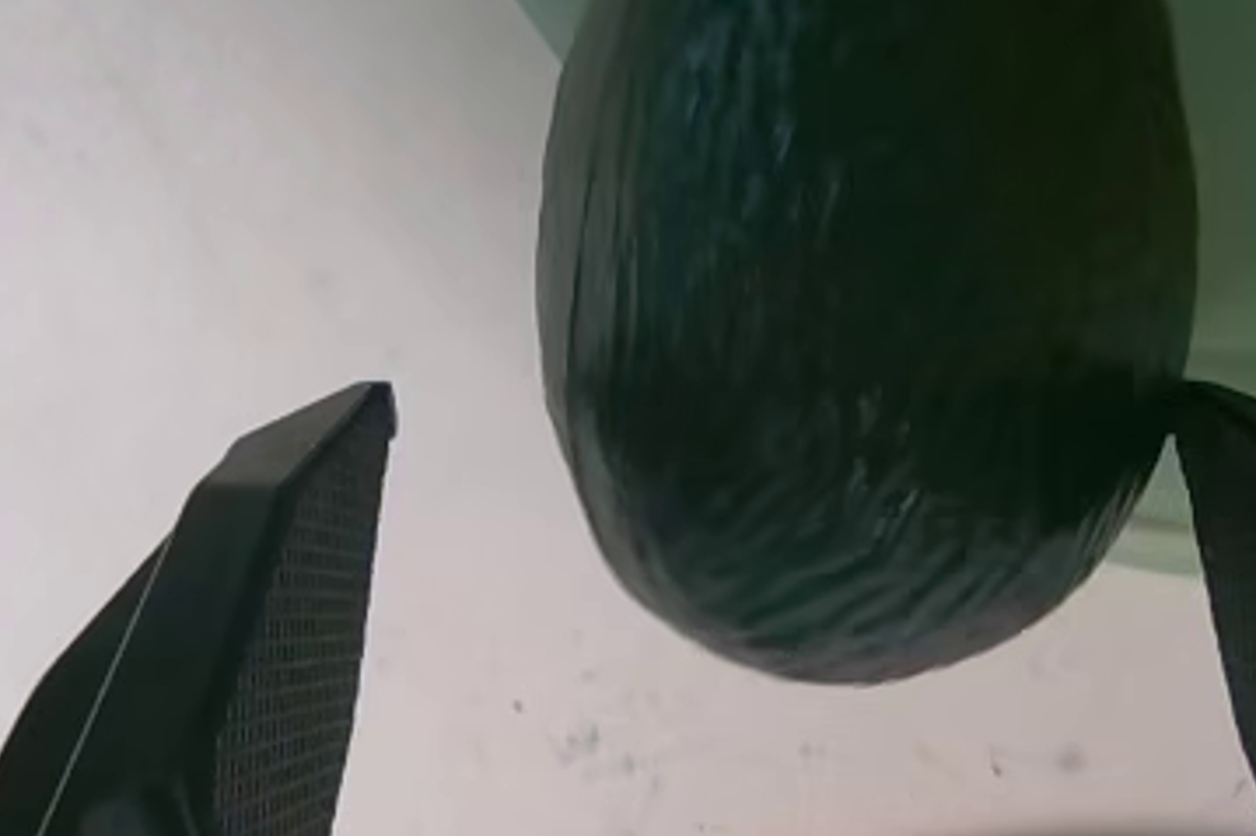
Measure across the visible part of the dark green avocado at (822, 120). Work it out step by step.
Real span ≈ 5.1 cm
Opposite edges: (554, 120), (1180, 120)
Span in pixels = 1180 - 554 = 626 px
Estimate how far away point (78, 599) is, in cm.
19.1
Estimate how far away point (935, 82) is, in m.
0.10
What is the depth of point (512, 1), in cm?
14.7
